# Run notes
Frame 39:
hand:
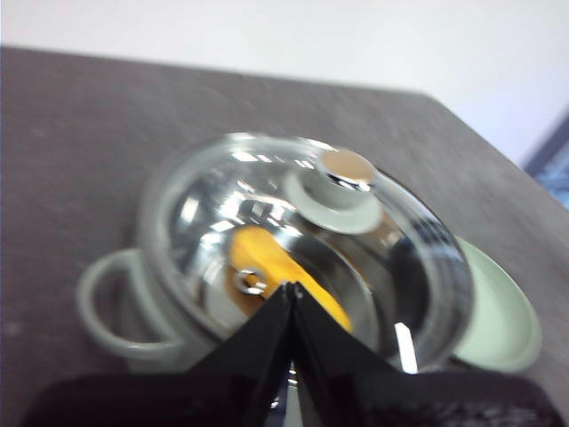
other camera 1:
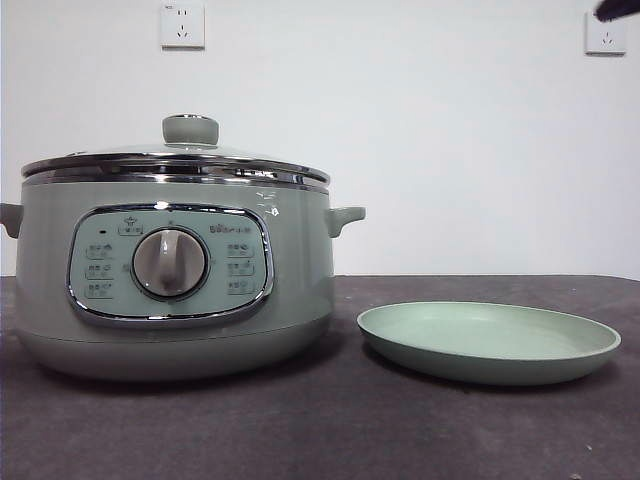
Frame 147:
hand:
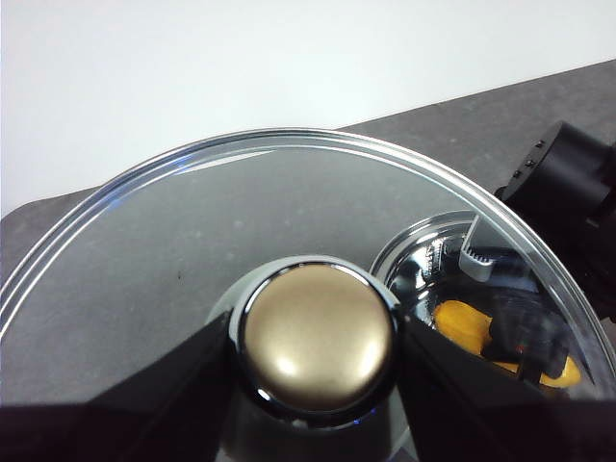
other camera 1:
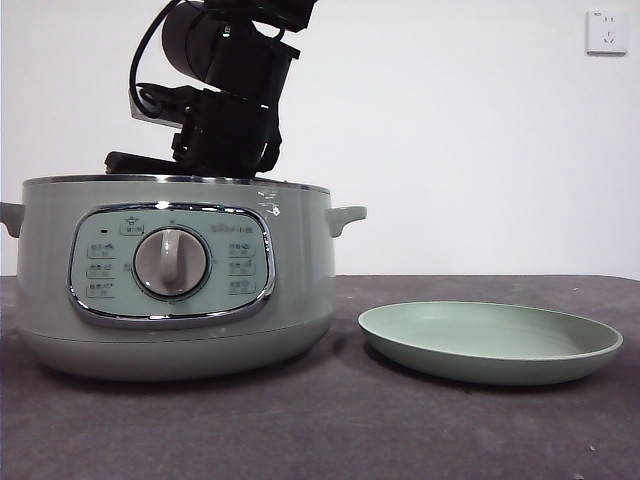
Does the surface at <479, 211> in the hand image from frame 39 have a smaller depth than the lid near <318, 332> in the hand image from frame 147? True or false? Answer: false
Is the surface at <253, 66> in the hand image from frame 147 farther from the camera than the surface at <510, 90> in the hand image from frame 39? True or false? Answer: false
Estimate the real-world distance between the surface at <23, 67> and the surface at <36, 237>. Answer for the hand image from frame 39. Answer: 0.331 metres
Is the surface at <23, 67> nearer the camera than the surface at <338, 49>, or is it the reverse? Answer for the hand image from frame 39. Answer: the surface at <23, 67>
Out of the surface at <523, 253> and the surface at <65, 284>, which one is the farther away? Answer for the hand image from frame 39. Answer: the surface at <523, 253>
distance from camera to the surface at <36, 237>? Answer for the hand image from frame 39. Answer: 0.380 metres
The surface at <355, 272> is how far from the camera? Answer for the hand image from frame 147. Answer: 0.117 metres
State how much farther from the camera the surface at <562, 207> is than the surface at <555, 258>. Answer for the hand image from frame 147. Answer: 0.074 metres
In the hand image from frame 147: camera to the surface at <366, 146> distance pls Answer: 0.198 metres
